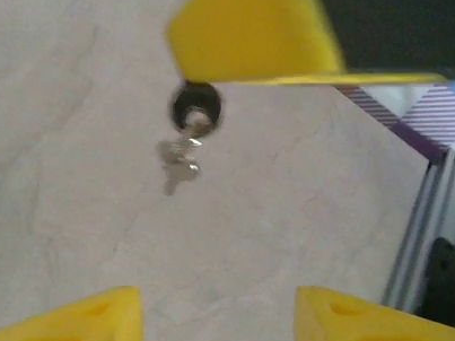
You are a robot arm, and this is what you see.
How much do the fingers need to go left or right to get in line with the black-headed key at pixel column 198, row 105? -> I'd say 0.5 cm left.
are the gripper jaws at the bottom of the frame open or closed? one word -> Open
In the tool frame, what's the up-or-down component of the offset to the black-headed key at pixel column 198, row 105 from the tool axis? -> Nudge it 3.3 cm up.
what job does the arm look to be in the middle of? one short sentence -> It seems to be picking up or putting down some keys.
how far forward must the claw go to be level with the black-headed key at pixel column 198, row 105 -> About 3.4 cm.
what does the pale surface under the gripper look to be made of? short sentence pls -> It looks like marble or a stone-effect tile.
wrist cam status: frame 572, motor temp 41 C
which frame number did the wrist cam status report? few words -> Frame 572
